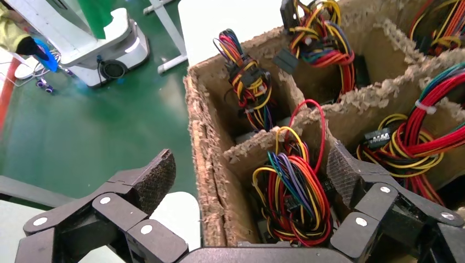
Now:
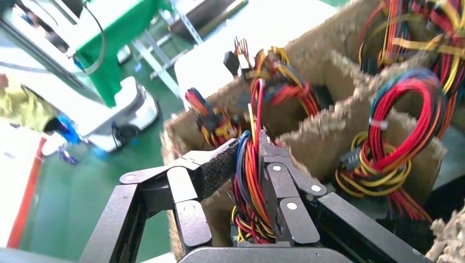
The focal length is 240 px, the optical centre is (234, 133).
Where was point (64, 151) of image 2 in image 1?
[40, 78]
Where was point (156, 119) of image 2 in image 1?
[146, 60]
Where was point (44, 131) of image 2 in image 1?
[18, 52]
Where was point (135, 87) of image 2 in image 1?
[126, 21]
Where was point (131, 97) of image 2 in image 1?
[121, 31]
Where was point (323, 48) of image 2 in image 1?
[377, 13]
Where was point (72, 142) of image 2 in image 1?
[49, 69]
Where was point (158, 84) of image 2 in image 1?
[152, 21]
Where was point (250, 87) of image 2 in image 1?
[291, 43]
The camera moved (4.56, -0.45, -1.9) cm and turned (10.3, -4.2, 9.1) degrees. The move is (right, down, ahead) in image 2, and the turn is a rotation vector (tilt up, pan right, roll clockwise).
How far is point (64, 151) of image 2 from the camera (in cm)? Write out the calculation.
In image 1: (40, 78)
Lens distortion: small
Without the rotation = (40, 78) rotated by (-10.3, 4.2, -9.1) degrees = (67, 151)
Parallax in x = 67 - 64 = 3 px, too small to triangulate
Depth by eye ≈ 209.8 cm
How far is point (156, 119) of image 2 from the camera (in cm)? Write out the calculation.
In image 1: (146, 60)
Lens distortion: small
Without the rotation = (146, 60) rotated by (-10.3, 4.2, -9.1) degrees = (161, 119)
Parallax in x = 161 - 156 = 5 px, too small to triangulate
Depth by eye ≈ 194.5 cm
